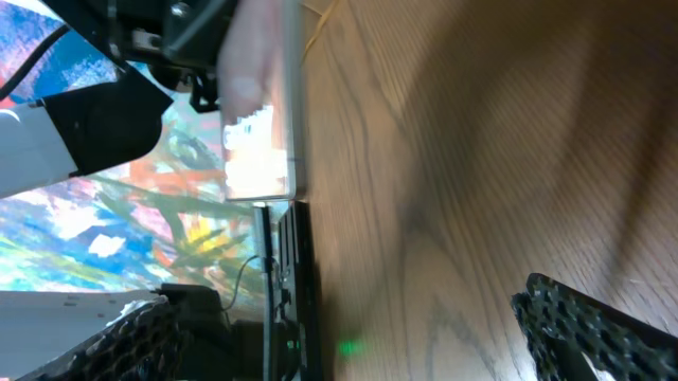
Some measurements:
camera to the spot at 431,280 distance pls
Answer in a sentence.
It's about 26.7 centimeters away.
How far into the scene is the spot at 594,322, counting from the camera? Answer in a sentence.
I'd estimate 7.1 centimeters.
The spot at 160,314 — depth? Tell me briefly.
8.7 centimeters, roughly.
